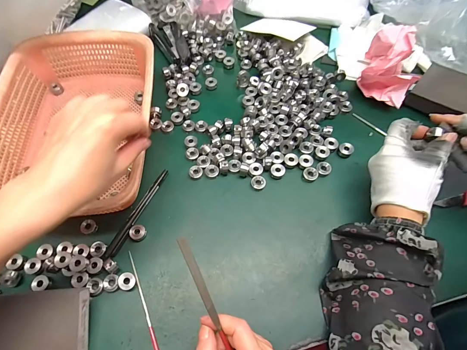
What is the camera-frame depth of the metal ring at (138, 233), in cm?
33.6
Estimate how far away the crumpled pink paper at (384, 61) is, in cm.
38.6
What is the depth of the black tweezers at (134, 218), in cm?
35.1
